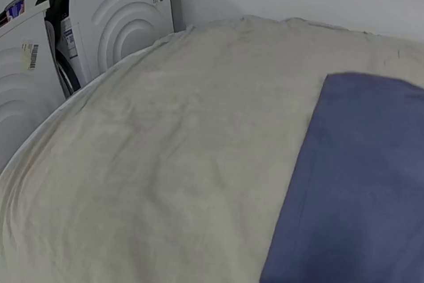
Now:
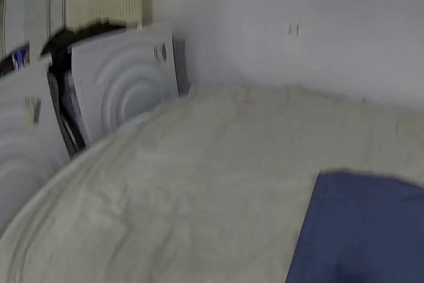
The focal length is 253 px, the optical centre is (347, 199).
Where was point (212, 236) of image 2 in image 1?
[222, 122]
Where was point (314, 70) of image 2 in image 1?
[314, 4]
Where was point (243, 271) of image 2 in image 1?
[255, 145]
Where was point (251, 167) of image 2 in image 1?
[259, 73]
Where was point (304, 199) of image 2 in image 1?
[313, 93]
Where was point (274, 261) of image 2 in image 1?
[287, 137]
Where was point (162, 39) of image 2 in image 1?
out of view
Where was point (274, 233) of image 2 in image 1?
[286, 117]
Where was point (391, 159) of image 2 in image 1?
[395, 72]
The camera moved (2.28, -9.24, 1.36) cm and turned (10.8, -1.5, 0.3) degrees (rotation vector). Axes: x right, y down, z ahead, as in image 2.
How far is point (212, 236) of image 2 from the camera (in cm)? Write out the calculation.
Match in image 1: (222, 122)
Lens distortion: too large to triangulate
Depth ≈ 30.8 cm
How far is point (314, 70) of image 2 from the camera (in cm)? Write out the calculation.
Match in image 1: (314, 4)
Lens distortion: too large to triangulate
Depth ≈ 100.7 cm
